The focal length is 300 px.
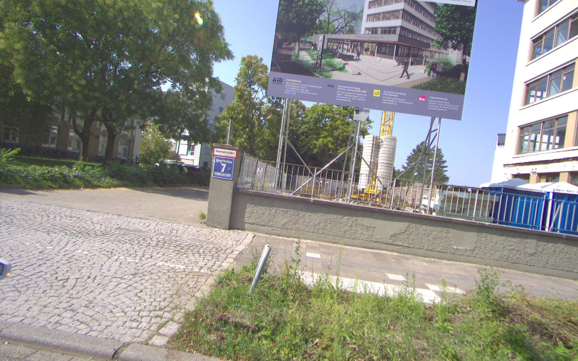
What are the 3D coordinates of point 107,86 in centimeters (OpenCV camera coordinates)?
(-908, -487, 1474)

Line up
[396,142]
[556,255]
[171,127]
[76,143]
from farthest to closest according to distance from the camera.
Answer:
[76,143]
[396,142]
[171,127]
[556,255]

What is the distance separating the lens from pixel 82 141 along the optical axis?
26432mm

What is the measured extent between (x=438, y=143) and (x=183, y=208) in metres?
7.72

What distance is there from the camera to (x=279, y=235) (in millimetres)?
7253

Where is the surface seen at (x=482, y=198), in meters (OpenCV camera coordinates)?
(5.26, 0.25, 8.13)

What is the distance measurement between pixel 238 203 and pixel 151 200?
492cm

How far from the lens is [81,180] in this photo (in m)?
11.0

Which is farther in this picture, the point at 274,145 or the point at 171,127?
the point at 274,145

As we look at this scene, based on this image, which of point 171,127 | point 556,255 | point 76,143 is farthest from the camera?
point 76,143

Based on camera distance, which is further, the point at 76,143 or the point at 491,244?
the point at 76,143

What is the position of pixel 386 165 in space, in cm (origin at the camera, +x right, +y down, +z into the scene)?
(911, -213, 2795)

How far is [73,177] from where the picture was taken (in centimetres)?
1094

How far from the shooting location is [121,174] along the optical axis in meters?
13.7

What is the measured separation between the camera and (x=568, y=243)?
684 centimetres

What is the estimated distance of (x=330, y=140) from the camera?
105ft

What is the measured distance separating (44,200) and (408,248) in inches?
366

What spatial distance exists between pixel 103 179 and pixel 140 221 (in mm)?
7390

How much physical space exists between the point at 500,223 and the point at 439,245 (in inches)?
58.5

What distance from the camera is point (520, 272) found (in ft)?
21.7

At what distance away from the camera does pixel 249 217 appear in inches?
287

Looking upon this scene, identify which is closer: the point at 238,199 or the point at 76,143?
the point at 238,199

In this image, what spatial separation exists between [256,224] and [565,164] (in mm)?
24955
